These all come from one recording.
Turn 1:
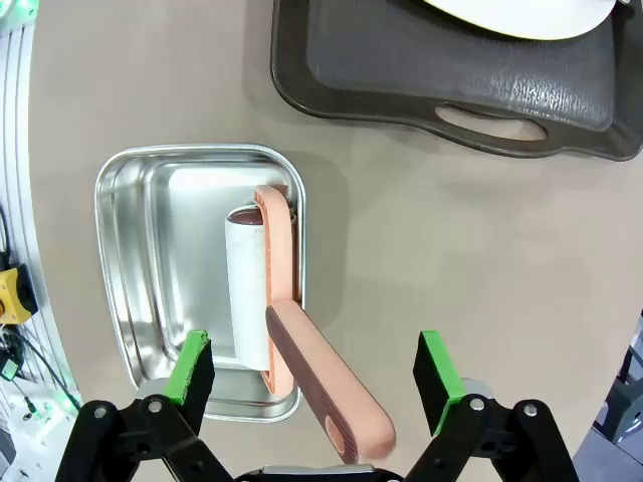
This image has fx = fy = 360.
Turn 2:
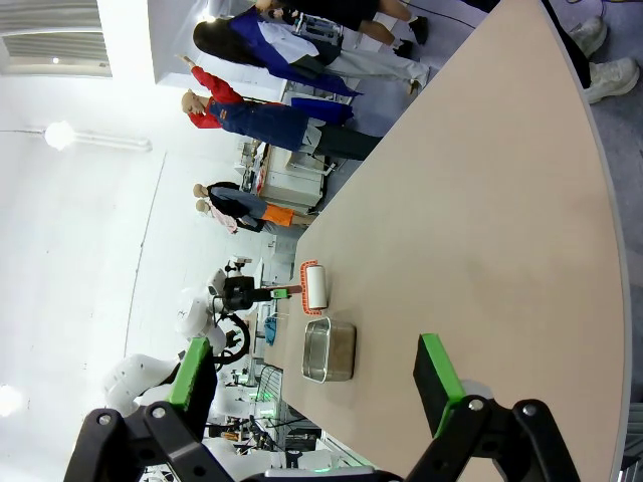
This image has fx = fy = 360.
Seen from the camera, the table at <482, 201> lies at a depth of 39 centimeters.
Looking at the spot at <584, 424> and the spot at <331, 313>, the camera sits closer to the spot at <584, 424>.
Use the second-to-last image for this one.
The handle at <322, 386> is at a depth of 13 centimeters.
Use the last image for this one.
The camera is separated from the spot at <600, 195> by 23 centimeters.
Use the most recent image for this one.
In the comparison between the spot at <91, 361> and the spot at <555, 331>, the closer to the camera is the spot at <555, 331>.
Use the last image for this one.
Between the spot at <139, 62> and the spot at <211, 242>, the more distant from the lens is the spot at <211, 242>.
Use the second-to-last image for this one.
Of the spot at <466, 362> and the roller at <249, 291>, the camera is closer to the roller at <249, 291>.
